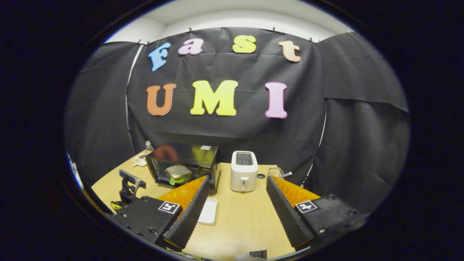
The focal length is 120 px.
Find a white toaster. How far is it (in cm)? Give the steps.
Location: (244, 173)
Opposite edges: (231, 170), (257, 171)
Span in pixels = √((257 − 231)² + (171 − 170)²) = 26 px
Actual span ≈ 11.4 cm
Distance = focal length × actual span / span in pixels = 120 × 11.4 / 26 = 52.6 cm
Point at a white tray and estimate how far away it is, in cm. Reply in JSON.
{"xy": [207, 218], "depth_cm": 32.1}
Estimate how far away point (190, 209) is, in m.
0.070
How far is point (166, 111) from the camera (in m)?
0.830
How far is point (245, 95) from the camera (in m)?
0.806
